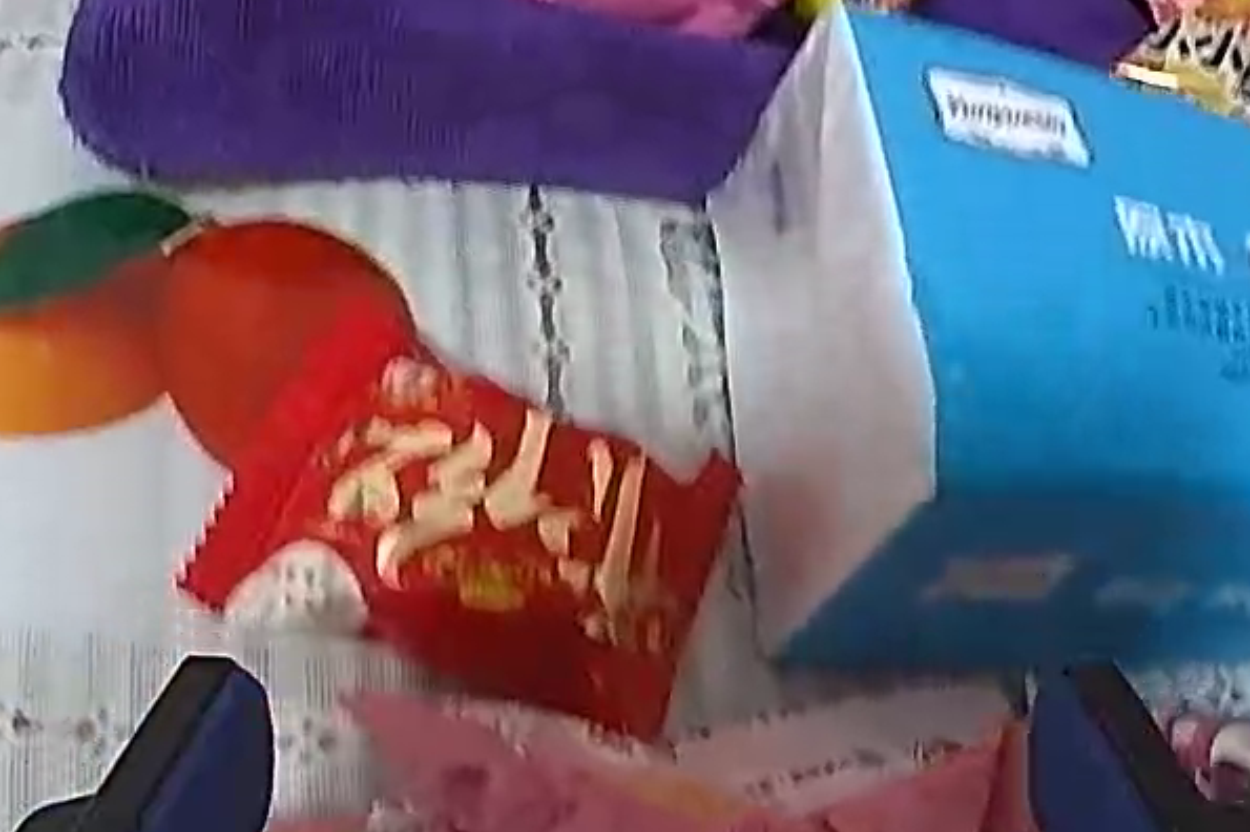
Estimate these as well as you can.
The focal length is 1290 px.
In a left-right flipped copy of this picture, which side would the red snack packet at (x=421, y=511) be on relative to the blue tissue pack at (x=1087, y=368), left or right?
Right.

If I push the blue tissue pack at (x=1087, y=368) from its right side, will it move toward the centre or away from the centre of the photo?
Toward the centre.

Which side of centre would the red snack packet at (x=421, y=511) appear on in a copy of this photo wrongly mirrored left-to-right once, left or right?
Right.

Is the purple towel at (x=328, y=36) closest to the left or right edge of the photo?
Left.

